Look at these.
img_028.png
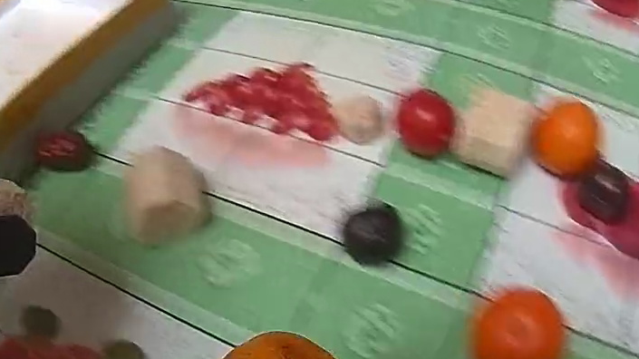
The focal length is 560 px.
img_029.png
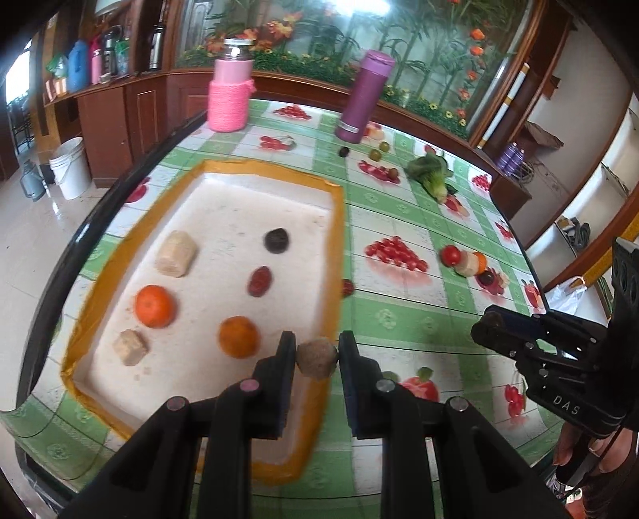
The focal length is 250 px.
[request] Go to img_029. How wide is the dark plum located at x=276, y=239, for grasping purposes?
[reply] 27 mm.
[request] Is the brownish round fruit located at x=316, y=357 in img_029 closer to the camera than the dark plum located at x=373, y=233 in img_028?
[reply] Yes.
